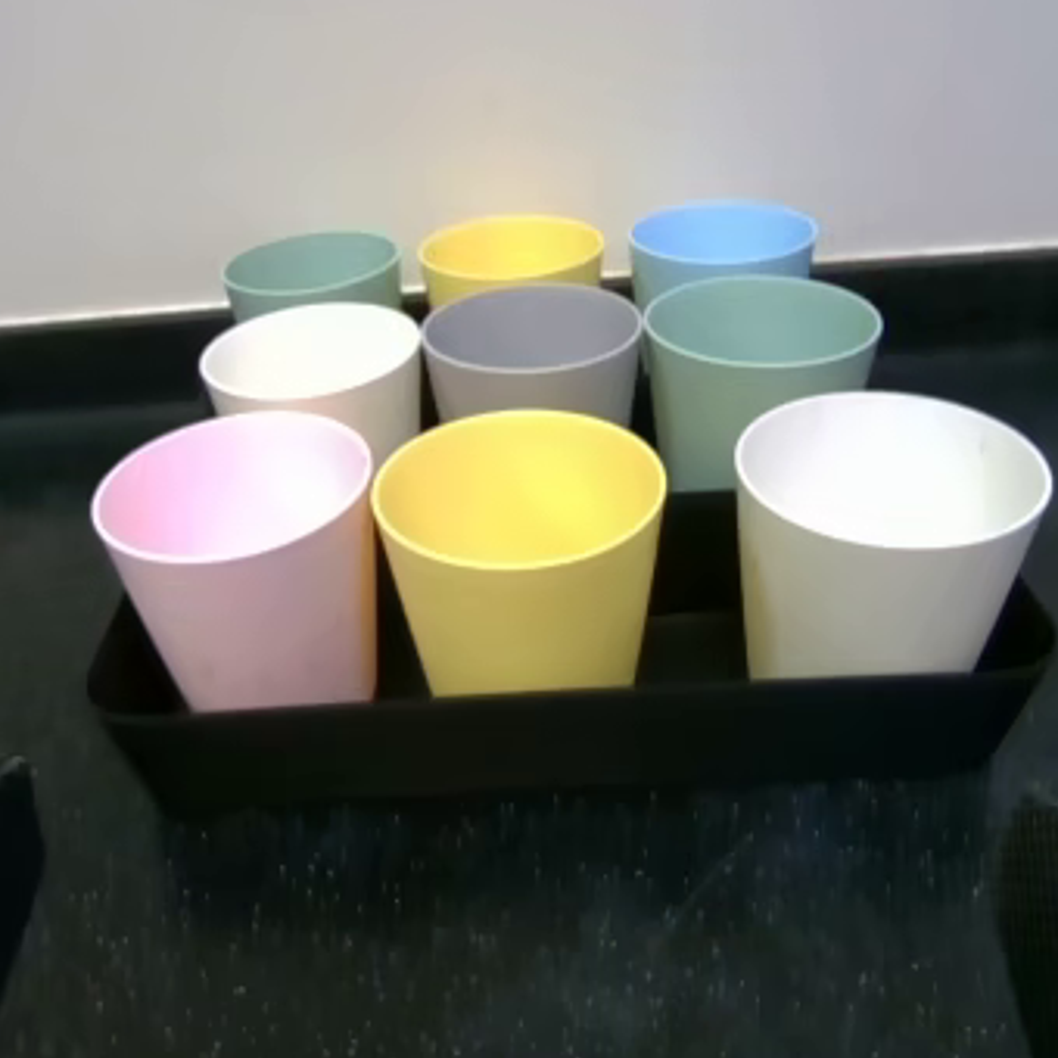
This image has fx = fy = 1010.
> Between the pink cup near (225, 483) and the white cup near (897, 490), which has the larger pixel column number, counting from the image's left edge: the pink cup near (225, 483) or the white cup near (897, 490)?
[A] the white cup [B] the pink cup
A
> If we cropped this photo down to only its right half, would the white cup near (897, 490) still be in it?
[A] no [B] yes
B
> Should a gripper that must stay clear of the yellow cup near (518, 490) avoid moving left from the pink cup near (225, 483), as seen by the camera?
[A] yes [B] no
B
